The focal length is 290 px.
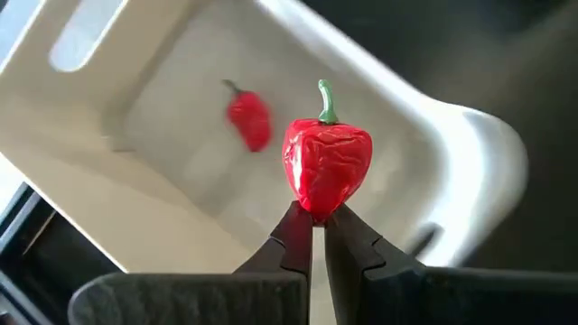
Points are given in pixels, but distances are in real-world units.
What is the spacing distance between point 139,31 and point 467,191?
21.6 centimetres

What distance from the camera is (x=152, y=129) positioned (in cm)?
20.3

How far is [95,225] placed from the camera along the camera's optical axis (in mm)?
132

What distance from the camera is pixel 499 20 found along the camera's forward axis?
17.1 cm

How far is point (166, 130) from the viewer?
0.668 feet

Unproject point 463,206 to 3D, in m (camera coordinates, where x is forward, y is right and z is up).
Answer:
(0.177, 0.105, -0.025)

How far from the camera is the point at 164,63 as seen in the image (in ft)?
0.65

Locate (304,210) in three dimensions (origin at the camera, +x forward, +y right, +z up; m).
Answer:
(0.093, 0.004, -0.015)

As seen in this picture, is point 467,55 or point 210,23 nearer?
point 467,55

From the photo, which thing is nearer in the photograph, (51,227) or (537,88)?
(537,88)

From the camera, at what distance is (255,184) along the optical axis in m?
0.20

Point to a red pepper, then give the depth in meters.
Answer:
[327,167], 0.090 meters

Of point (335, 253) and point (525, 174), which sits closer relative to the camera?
point (335, 253)

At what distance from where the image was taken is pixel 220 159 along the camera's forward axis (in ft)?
0.65

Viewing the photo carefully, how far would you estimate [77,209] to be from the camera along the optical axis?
13.2cm

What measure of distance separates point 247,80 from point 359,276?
160mm

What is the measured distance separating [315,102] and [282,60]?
0.04 meters

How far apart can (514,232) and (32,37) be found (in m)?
0.27
